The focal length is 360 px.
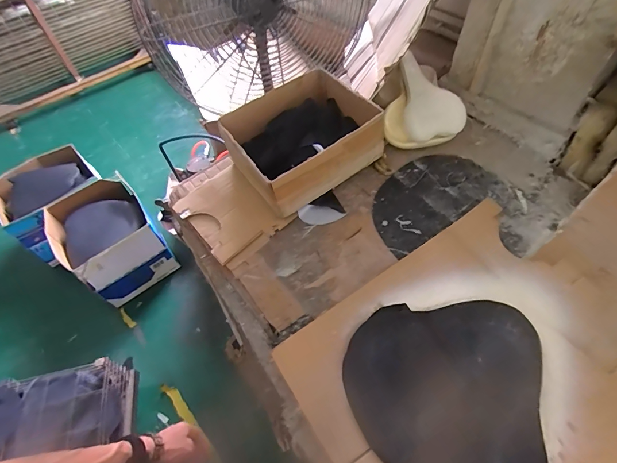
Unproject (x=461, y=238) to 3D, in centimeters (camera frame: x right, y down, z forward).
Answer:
(34.6, 1.6, 80.5)

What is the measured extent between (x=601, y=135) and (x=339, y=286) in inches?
28.14

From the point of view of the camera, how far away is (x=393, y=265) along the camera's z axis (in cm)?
78.8

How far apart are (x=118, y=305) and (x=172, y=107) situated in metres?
1.610

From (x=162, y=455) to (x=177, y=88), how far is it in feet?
2.931

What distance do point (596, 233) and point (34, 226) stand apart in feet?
6.804

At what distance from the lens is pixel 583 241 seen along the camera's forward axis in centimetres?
76.9

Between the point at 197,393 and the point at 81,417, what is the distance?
422 millimetres

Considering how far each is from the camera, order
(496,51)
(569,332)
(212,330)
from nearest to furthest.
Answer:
(569,332) → (496,51) → (212,330)

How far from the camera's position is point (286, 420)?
672 mm

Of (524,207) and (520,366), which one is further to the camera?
(524,207)

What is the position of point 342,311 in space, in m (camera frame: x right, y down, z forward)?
(0.071, 0.166, 0.741)

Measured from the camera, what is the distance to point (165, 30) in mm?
1022

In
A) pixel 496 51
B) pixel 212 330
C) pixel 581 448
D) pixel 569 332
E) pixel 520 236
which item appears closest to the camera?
pixel 581 448

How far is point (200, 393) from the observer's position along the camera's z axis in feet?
4.710

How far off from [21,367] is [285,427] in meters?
1.636

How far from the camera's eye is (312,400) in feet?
2.222

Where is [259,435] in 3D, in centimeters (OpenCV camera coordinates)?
(-17.8, 75.0, 130.4)

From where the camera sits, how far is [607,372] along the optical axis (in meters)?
0.630

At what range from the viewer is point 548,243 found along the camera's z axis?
77.9 centimetres

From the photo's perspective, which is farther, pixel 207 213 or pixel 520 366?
pixel 207 213

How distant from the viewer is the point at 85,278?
1480mm

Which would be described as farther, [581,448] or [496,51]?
[496,51]
